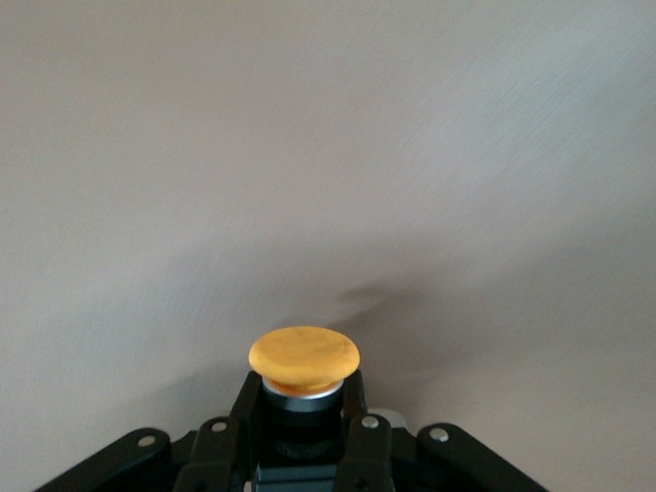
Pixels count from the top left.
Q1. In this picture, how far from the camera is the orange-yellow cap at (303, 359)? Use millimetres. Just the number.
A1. 131

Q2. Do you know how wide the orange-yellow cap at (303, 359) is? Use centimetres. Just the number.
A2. 3.7

